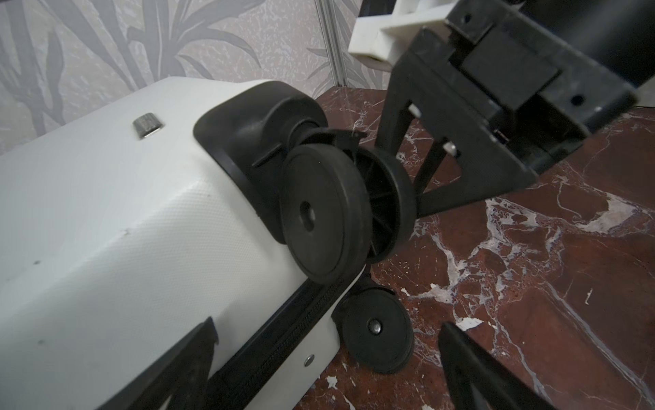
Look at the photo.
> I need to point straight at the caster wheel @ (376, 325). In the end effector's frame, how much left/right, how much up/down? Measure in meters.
0.04 m to the right; 0.08 m down
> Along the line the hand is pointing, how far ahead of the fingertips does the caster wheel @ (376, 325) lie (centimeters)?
7 cm
